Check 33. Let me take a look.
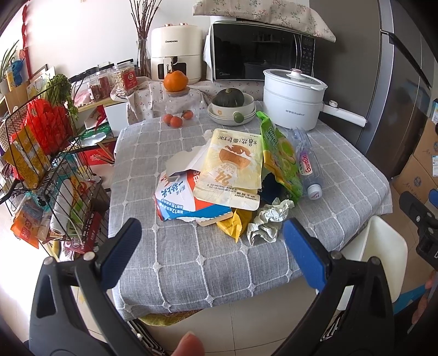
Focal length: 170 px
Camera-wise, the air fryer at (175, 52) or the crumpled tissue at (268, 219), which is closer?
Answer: The crumpled tissue
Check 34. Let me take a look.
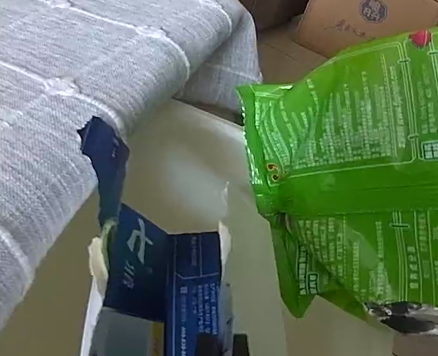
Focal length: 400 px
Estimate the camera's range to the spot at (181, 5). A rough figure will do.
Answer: 25 cm
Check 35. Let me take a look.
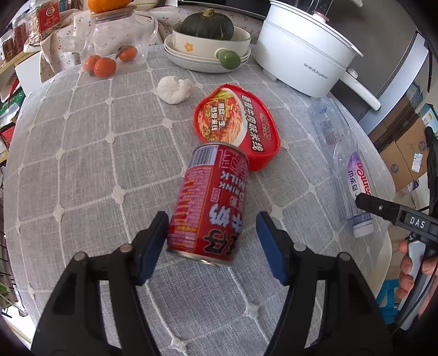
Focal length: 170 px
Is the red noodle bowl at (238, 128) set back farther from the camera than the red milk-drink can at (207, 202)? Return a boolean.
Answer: True
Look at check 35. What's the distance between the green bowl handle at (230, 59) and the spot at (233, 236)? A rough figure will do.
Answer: 22 cm
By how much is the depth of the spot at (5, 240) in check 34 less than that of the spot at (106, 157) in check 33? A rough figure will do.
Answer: 71 cm
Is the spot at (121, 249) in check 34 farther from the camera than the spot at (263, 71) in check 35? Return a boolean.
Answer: False
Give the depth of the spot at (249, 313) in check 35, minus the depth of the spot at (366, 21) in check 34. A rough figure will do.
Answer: -83 cm
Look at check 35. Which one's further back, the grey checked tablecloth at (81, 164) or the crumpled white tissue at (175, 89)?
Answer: The crumpled white tissue
